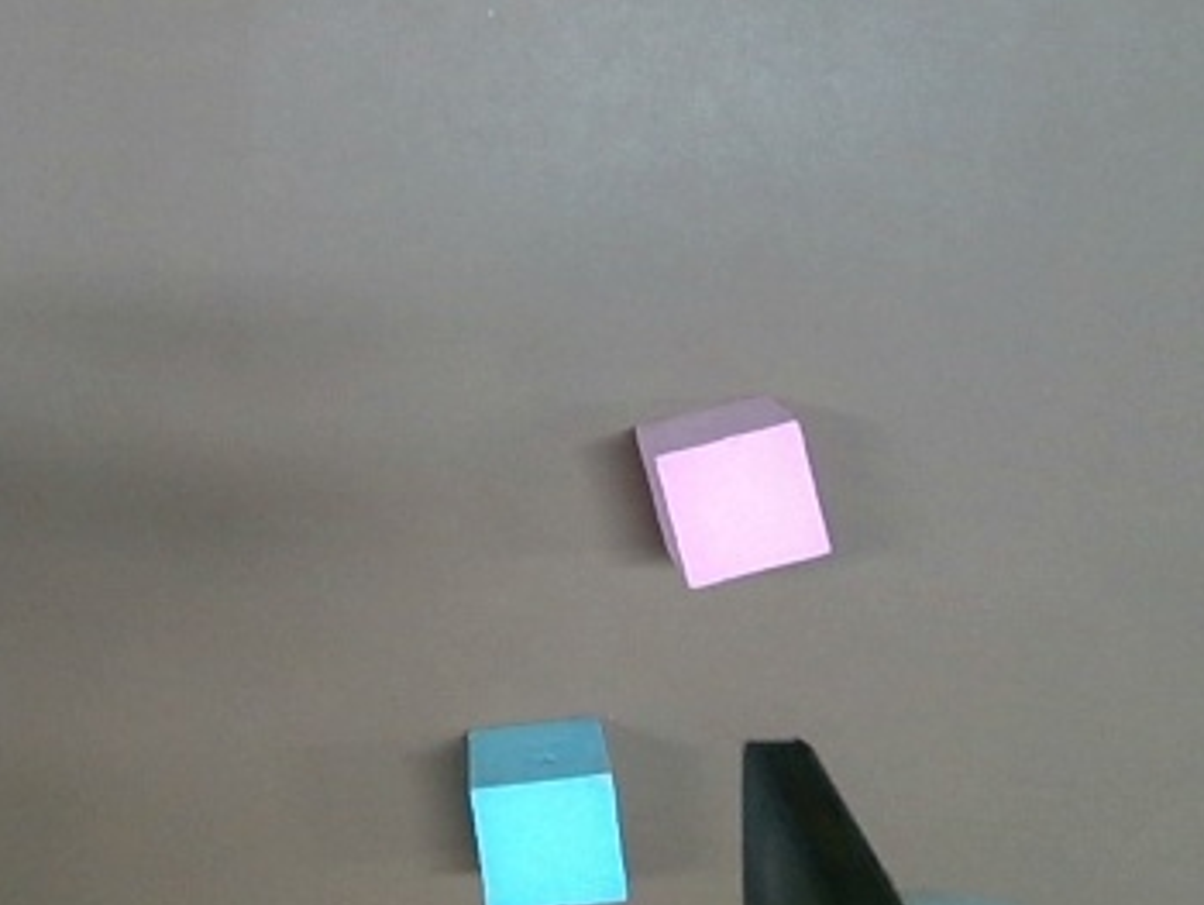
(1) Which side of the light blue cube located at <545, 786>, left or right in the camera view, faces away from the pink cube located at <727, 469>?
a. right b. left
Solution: b
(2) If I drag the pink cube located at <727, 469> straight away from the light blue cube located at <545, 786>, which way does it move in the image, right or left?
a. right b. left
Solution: a
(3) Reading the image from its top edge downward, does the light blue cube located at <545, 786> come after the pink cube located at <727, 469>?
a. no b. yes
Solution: b
